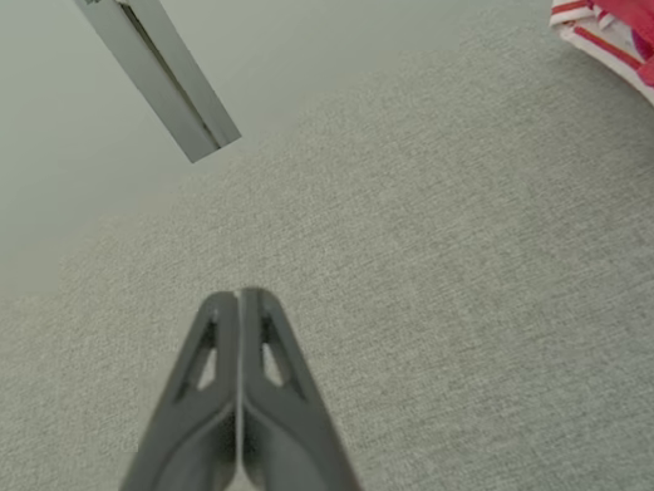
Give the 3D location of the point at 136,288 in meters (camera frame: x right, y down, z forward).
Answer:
(-0.108, 0.024, 0.340)

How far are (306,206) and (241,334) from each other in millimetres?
234

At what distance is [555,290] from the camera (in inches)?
8.75

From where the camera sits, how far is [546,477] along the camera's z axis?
0.181 meters

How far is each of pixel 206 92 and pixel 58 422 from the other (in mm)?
525

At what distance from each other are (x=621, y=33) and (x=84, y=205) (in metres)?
0.681

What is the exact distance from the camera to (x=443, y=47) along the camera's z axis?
1.327 feet

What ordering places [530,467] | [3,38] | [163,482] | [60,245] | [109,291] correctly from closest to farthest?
[163,482] → [530,467] → [109,291] → [60,245] → [3,38]

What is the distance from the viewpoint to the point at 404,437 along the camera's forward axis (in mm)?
205

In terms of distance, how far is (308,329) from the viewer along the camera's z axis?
255 mm

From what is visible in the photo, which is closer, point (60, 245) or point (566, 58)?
point (566, 58)

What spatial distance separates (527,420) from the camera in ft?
0.637

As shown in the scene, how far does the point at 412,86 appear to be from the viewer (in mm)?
376

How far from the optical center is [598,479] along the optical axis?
0.578 ft

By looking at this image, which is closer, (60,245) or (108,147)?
(60,245)

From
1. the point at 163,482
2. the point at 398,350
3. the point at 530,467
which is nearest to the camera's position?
the point at 163,482

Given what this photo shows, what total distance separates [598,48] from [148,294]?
24.1 cm

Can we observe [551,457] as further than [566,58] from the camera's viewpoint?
No

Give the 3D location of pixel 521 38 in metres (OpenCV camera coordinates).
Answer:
(0.104, -0.114, 0.360)

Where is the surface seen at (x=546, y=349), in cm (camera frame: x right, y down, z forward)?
(6.8, 3.3, 20.8)

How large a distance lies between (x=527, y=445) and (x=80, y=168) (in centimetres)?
69.7

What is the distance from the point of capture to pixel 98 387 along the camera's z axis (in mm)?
287

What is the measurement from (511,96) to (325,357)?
16.4 cm
